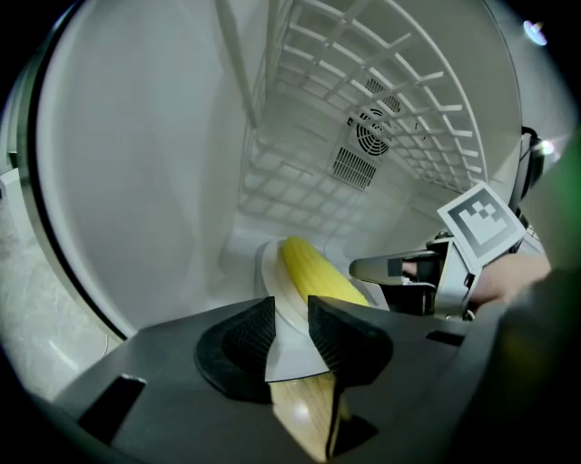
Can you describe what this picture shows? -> A gripper with black fingers holds a wooden-looking handle inside a white, fridge-like compartment with a wire rack, near a yellow elongated object, while another device with a marker tag reaches in from the right.
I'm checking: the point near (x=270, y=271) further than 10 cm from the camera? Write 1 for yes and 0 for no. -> 1
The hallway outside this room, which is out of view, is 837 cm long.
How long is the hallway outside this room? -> The hallway outside this room is 837 cm long.
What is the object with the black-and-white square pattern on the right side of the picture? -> It is a square visual marker tag attached to a device near a person's hand.
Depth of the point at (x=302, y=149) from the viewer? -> 19.3 cm
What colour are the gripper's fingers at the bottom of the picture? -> Black.
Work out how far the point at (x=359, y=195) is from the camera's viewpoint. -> 25.0 cm
